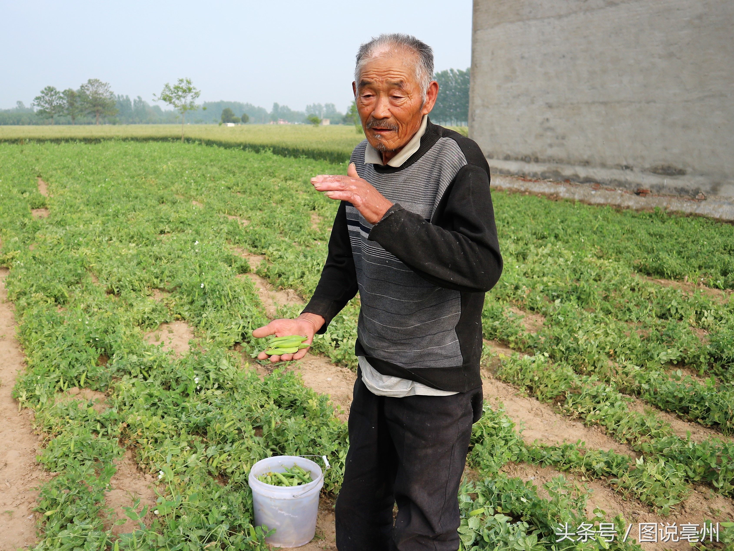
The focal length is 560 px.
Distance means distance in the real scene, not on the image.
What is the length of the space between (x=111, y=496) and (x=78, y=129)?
5886 centimetres

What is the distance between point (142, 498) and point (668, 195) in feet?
41.0

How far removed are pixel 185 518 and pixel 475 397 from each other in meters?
1.70

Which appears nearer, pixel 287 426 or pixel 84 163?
pixel 287 426

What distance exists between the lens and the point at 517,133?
15.5 meters

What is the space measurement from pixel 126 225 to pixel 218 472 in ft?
23.7

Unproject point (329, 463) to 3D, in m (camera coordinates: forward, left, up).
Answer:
(3.58, 0.24, -1.20)

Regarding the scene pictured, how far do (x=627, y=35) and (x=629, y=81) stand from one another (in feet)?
3.28

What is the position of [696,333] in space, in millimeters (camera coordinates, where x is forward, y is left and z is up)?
(5910, -3478, -608)

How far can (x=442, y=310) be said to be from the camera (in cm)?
194

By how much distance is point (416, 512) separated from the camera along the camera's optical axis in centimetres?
195

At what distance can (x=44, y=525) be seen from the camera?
313 centimetres

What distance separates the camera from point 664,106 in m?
12.1

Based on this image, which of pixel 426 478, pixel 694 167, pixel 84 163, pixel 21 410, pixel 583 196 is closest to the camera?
pixel 426 478

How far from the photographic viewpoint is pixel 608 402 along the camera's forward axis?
4402mm

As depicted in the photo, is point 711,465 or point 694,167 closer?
point 711,465

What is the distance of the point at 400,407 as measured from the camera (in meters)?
2.04

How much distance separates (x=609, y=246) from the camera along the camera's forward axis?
898cm

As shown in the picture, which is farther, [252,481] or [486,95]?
[486,95]

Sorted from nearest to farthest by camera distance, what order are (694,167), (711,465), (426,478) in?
(426,478) → (711,465) → (694,167)

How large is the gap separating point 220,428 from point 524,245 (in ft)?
21.8

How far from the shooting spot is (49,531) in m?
2.89

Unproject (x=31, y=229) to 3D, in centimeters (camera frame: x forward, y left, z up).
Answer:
(955, 571, 79)
